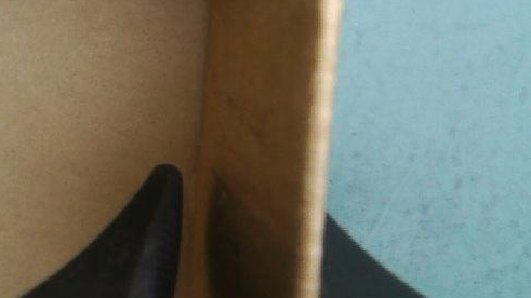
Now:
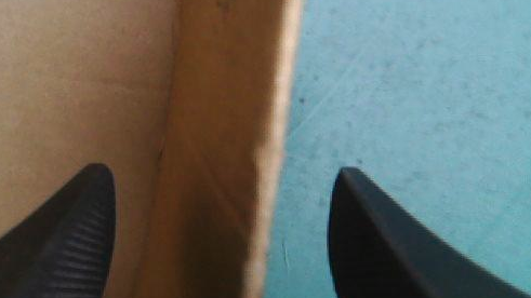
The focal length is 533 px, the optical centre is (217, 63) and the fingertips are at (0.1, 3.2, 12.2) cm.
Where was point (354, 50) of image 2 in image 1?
[385, 195]
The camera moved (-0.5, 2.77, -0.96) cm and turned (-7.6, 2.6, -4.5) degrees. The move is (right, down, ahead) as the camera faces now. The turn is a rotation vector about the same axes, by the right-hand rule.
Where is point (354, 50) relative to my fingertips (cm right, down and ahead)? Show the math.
Same point in image 1: (385, 195)
Lens distortion: small
With the camera's turn undone = (385, 195) rotated by (7.6, -2.6, 4.5) degrees = (347, 132)
Disparity in y = 132 − 50 = 82 px
Pixels from centre = 132 − 63 = 69 px
Depth = (focal length × move down − pixels from centre × move ahead) ÷ disparity = (533 × 2.77 − 69 × (-0.96)) ÷ 82 = (1476.41 − (-66.24)) ÷ 82 = 1542.65 ÷ 82 = 18.8 cm
Right of the camera = (x − centre x) × depth ÷ focal length = (354 − 217) × 18.8 ÷ 533 = 4.8 cm
Down from the camera = (y − centre y) × depth ÷ focal length = (50 − 63) × 18.8 ÷ 533 = -0.5 cm
Offset = (right, down, depth) − fingertips = (4.8, -0.5, 18.8) − (0.1, 3.2, 12.2) = (4.7, -3.7, 6.6) cm
Would the fingertips close on that exact spot? no
